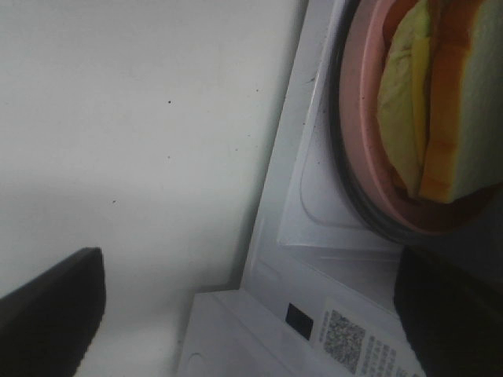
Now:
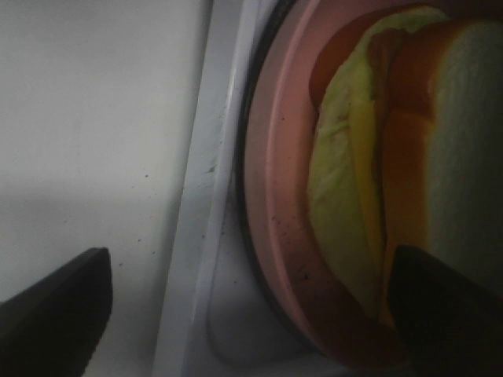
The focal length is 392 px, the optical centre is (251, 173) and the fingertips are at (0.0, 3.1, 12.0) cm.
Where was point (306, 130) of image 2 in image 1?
[378, 56]
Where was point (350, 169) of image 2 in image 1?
[408, 84]
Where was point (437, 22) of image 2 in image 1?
out of view
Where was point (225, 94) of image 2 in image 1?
[326, 28]
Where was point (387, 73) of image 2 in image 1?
[439, 19]
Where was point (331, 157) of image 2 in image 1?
[396, 75]
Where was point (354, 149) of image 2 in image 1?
[412, 70]
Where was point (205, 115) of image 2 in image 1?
[307, 43]
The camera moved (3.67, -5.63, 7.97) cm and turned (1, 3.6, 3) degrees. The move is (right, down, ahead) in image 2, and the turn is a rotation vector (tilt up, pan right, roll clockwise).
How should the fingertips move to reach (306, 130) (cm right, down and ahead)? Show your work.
In image 1: (378, 56)
Lens distortion: small
With the camera's turn undone = (378, 56) rotated by (-1, -3.6, -3) degrees = (345, 60)
Disparity in y = 60 - 130 = -70 px
Pixels from centre = 60 - 173 = -113 px
Depth = (focal length * move down - pixels from centre * move ahead) / disparity = (392 * (-5.63) - (-113) * 7.97) / (-70) = (-2206.96 - (-900.61)) / (-70) = -1306.35 / (-70) = 18.7 cm
Right of the camera = (x - centre x) * depth / focal length = (306 - 251) * 18.7 / 392 = 2.6 cm
Down from the camera = (y - centre y) * depth / focal length = (130 - 173) * 18.7 / 392 = -2.1 cm
Offset = (right, down, depth) - fingertips = (2.6, -2.1, 18.7) - (0.0, 3.1, 12.0) = (2.6, -5.2, 6.7) cm
Between the fingers? no
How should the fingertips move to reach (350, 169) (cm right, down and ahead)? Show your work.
In image 1: (408, 84)
Lens distortion: small
With the camera's turn undone = (408, 84) rotated by (-1, -3.6, -3) degrees = (375, 86)
Disparity in y = 86 - 169 = -83 px
Pixels from centre = 86 - 173 = -87 px
Depth = (focal length * move down - pixels from centre * move ahead) / disparity = (392 * (-5.63) - (-87) * 7.97) / (-83) = (-2206.96 - (-693.39)) / (-83) = -1513.57 / (-83) = 18.2 cm
Right of the camera = (x - centre x) * depth / focal length = (350 - 251) * 18.2 / 392 = 4.6 cm
Down from the camera = (y - centre y) * depth / focal length = (169 - 173) * 18.2 / 392 = -0.2 cm
Offset = (right, down, depth) - fingertips = (4.6, -0.2, 18.2) - (0.0, 3.1, 12.0) = (4.6, -3.3, 6.2) cm
Between the fingers? no
